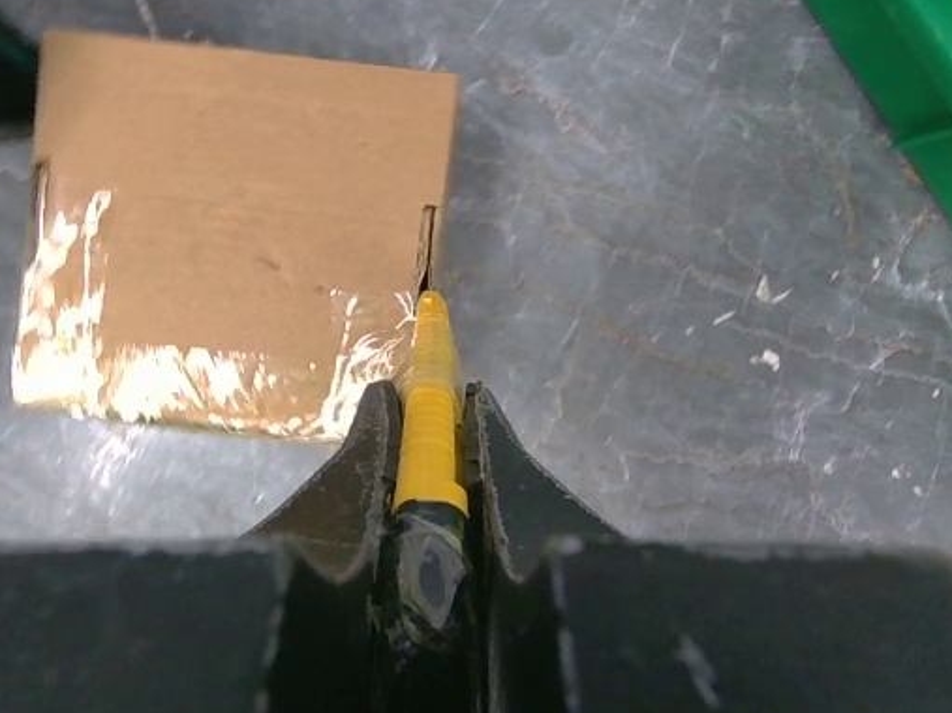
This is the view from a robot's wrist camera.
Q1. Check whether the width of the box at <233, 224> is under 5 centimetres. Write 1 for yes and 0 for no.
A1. 0

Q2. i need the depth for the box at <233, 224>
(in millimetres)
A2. Around 195 millimetres.

